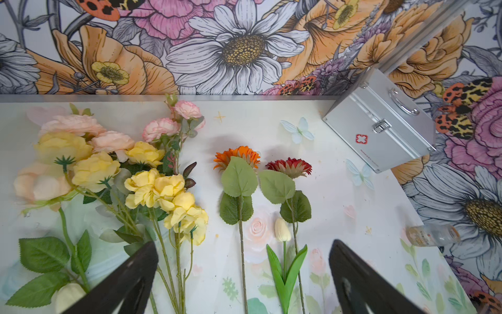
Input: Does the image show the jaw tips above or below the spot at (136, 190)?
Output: below
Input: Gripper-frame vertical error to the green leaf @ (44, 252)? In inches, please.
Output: 5.2 down
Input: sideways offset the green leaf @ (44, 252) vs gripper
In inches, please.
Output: 10.7 left
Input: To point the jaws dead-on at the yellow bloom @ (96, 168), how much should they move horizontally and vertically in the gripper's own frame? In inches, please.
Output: 8.3 left, then 1.7 down
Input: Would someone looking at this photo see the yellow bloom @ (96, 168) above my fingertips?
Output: yes
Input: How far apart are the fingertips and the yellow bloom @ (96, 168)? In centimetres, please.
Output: 26.3
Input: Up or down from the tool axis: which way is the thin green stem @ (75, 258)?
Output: down
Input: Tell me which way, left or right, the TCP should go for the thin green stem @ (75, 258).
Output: left
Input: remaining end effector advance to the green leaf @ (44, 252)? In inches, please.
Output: 3.6
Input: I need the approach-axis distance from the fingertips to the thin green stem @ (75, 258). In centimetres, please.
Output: 9.6
